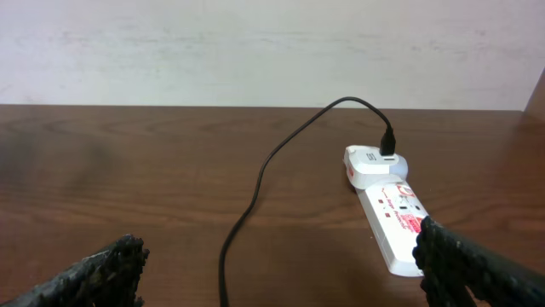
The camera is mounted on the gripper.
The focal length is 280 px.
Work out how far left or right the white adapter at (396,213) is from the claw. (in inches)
Best guess: 5.5 in right.
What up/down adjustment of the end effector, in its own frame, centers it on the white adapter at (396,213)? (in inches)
It's 4.7 in down.
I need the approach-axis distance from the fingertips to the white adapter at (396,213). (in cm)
That'd be 18.0 cm.
